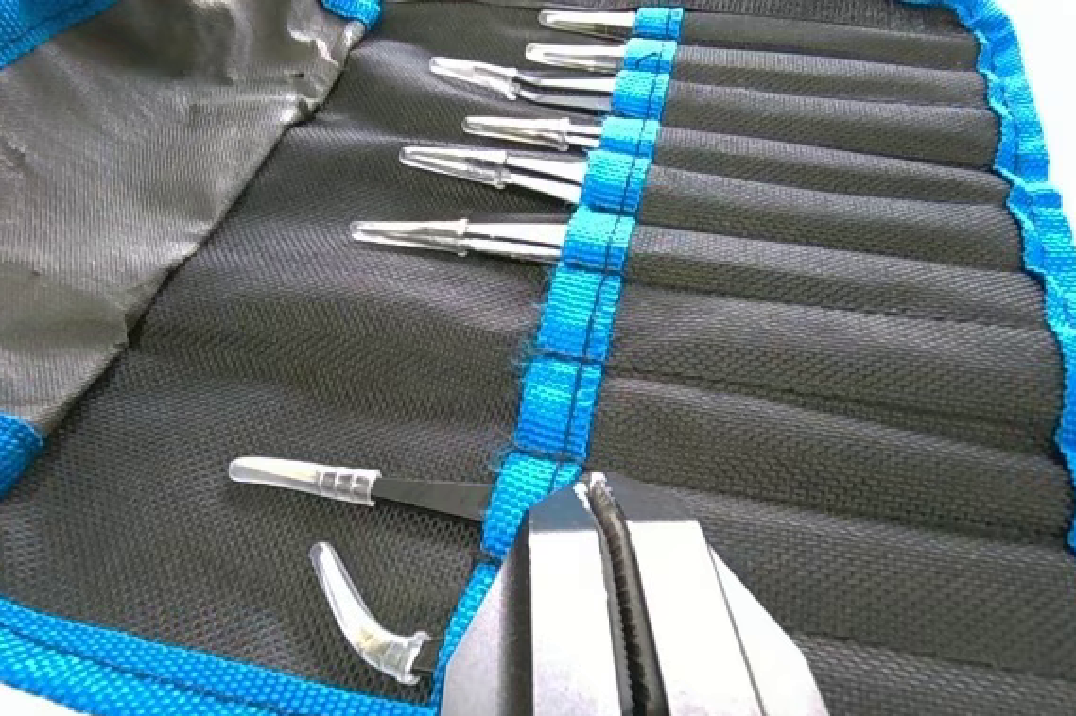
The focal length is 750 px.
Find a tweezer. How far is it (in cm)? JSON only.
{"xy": [494, 169], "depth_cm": 16.6}
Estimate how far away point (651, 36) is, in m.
0.206
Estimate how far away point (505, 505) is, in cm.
11.4
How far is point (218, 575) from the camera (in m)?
0.112
